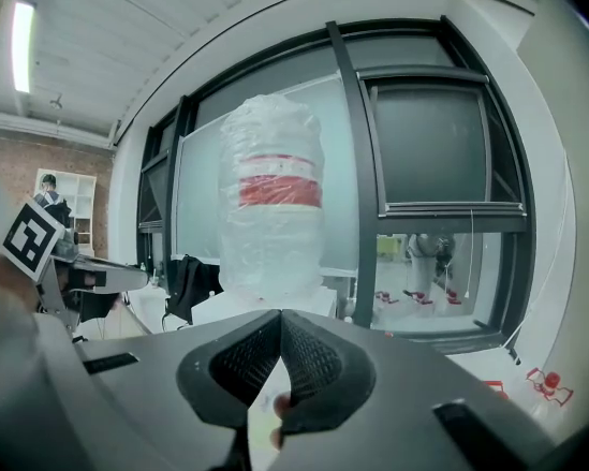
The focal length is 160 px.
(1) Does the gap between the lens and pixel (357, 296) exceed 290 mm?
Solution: yes
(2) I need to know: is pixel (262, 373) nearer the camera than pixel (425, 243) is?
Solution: yes
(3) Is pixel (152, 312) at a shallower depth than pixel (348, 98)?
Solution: no
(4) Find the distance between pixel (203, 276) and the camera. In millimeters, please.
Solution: approximately 1052 mm
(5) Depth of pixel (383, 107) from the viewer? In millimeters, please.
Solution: approximately 715 mm
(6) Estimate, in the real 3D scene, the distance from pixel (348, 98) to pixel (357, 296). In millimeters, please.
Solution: approximately 1012 mm
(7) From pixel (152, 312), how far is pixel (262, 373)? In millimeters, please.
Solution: approximately 1596 mm
